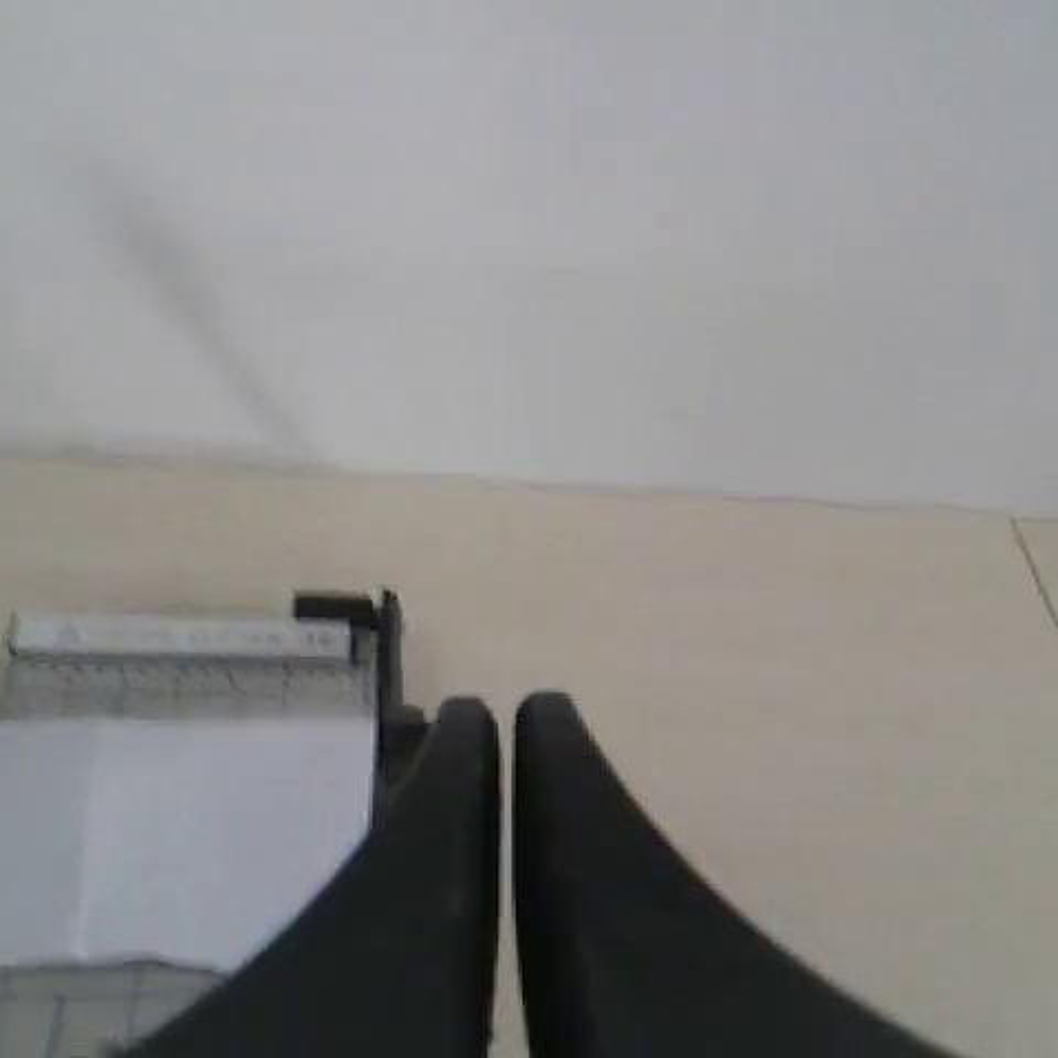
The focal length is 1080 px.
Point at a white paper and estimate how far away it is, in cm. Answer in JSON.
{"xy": [18, 843], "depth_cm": 47.0}
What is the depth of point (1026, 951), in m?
0.518
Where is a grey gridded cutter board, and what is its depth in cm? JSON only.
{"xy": [58, 1012], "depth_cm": 43.1}
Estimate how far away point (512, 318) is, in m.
0.579
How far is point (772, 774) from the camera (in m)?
0.567
